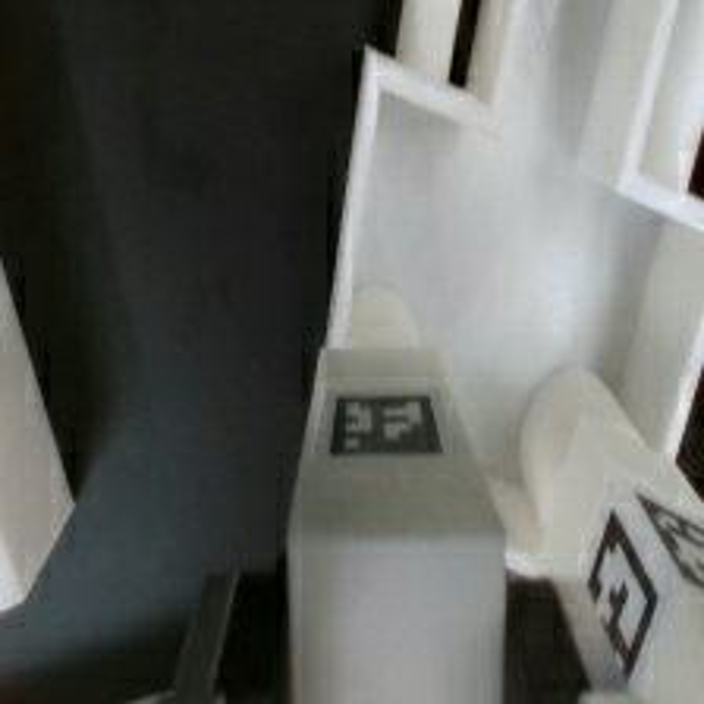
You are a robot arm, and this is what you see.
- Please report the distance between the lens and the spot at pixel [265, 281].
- 15.9 cm
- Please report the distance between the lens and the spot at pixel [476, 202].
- 15.5 cm
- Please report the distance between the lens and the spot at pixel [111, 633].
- 18.4 cm
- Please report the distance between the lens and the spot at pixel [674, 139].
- 14.4 cm
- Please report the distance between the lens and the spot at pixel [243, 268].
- 15.9 cm
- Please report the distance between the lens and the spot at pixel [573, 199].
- 15.5 cm
